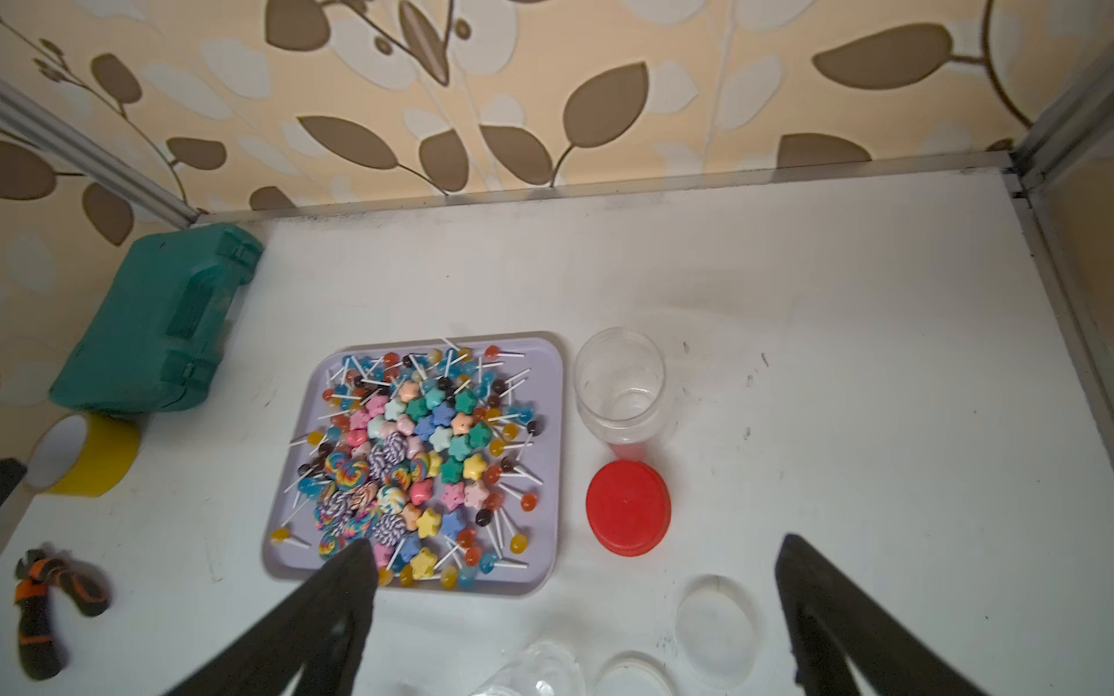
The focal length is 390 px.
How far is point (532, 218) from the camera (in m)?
0.50
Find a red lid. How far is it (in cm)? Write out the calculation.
Position in the image: (628, 494)
Edge pixels: (586, 508), (671, 508)
Apparent span = 671 - 586 = 85 px
True span: about 6.7 cm
Distance from the camera = focal length * true span / apparent span = 390 * 6.7 / 85 = 30.7 cm
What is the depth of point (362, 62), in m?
0.41
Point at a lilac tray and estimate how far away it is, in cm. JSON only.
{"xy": [288, 561], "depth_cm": 38.8}
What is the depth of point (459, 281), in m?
0.48
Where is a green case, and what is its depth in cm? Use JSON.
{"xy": [145, 358], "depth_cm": 47.5}
